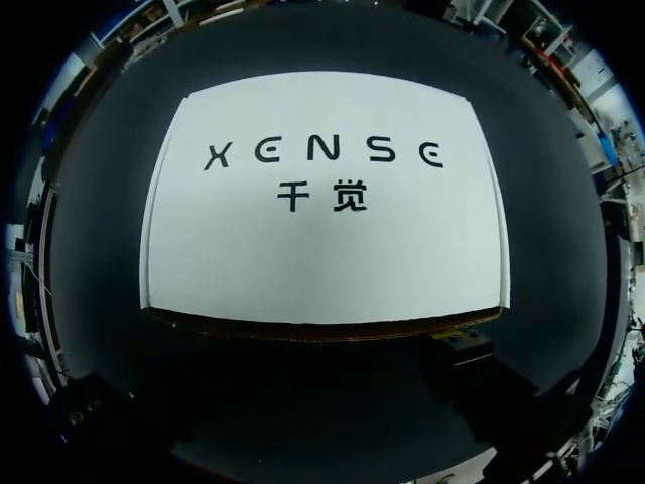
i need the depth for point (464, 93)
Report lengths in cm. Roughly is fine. About 15 cm
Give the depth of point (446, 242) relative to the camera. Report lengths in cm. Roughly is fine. About 10 cm
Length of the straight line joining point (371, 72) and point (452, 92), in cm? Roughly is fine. About 9 cm
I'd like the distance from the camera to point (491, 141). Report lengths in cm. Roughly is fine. About 14 cm
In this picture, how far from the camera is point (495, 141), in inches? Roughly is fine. About 6 in
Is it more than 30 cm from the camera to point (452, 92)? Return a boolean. False
